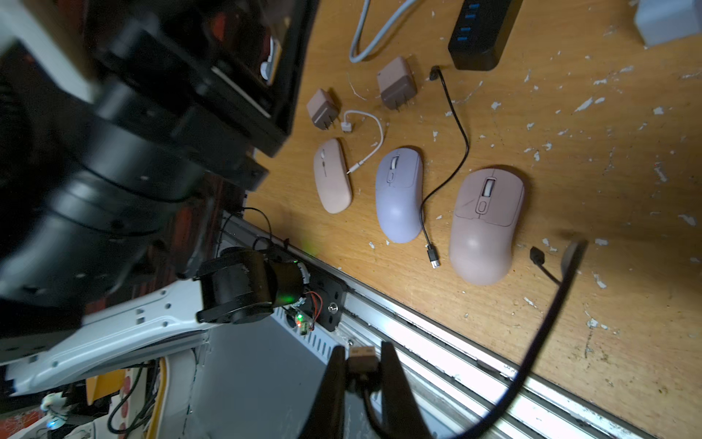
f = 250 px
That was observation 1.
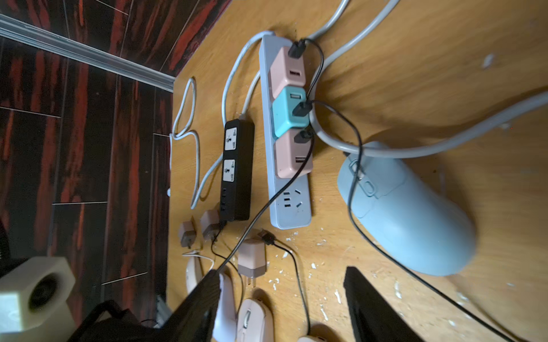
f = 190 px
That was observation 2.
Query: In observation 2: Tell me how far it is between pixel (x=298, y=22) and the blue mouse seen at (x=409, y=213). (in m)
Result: 0.266 metres
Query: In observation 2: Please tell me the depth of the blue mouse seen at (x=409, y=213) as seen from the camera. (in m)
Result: 0.137 metres
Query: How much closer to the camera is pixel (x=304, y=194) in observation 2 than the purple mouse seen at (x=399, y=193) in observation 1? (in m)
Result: 0.060 metres
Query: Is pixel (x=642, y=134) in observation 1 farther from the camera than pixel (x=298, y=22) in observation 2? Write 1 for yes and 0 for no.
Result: 0
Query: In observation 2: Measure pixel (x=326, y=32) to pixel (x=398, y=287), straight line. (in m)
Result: 0.264 metres
